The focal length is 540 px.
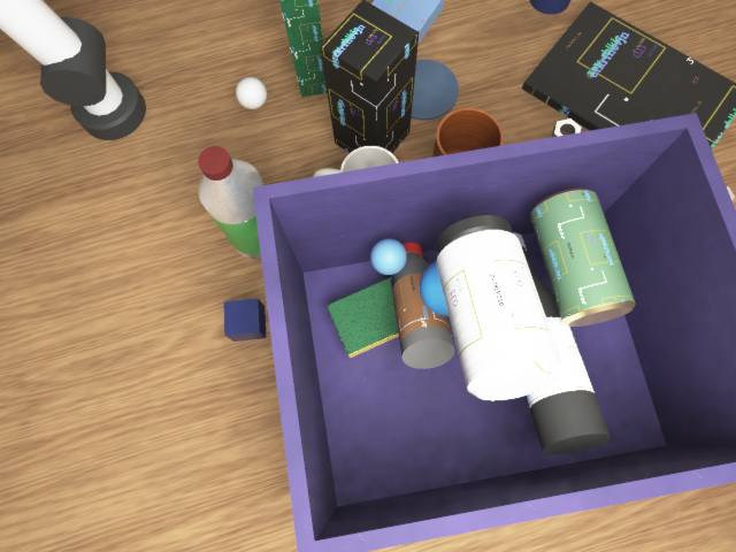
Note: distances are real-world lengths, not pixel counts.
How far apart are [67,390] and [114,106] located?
365 millimetres

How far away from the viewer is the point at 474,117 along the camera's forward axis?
649mm

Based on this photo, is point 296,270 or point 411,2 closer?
point 296,270

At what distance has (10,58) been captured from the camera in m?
0.786

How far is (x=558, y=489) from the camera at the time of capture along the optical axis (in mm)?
426

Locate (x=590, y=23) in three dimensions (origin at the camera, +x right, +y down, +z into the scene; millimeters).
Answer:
(313, -355, 764)

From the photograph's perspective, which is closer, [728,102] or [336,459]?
[336,459]

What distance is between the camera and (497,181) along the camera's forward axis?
51.9 centimetres

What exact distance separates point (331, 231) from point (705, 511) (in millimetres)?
506

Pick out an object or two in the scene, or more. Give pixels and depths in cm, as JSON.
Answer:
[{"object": "jar", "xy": [495, 311], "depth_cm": 41.5}, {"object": "can", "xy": [581, 258], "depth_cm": 49.7}, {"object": "bottle", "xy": [418, 319], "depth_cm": 54.4}, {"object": "coaster", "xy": [432, 90], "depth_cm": 75.0}]

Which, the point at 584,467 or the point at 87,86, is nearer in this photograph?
the point at 584,467

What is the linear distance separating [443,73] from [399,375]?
16.63 inches

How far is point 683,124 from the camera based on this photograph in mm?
482

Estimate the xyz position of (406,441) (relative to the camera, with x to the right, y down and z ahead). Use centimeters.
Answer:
(4.4, 18.7, 61.7)

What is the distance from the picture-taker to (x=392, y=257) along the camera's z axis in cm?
57.0

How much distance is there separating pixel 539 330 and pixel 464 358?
0.061 meters

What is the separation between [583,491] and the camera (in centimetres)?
39.7

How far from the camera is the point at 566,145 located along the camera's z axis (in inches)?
18.86
